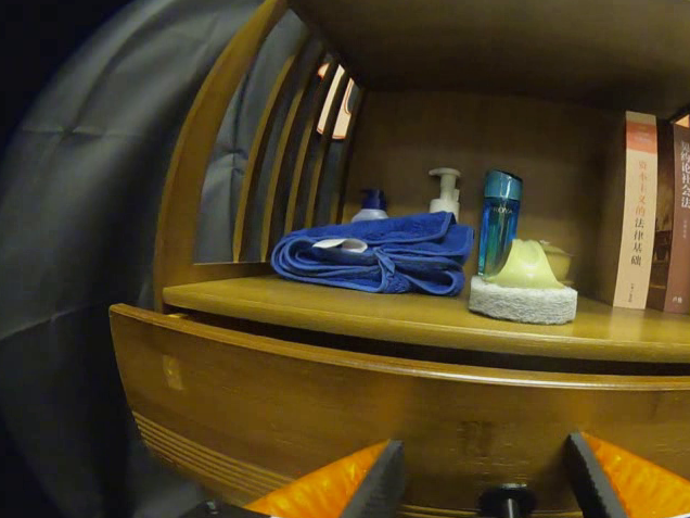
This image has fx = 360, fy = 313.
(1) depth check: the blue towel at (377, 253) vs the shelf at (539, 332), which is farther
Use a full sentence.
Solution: Of the pair the blue towel at (377, 253) and the shelf at (539, 332), the one farther out is the blue towel.
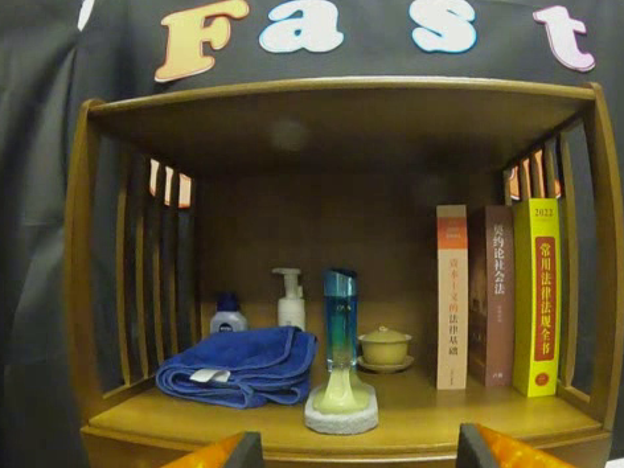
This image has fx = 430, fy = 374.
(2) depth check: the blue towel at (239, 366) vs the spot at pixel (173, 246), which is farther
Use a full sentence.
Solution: Of the pair the blue towel at (239, 366) and the spot at pixel (173, 246), the one farther out is the spot at pixel (173, 246).
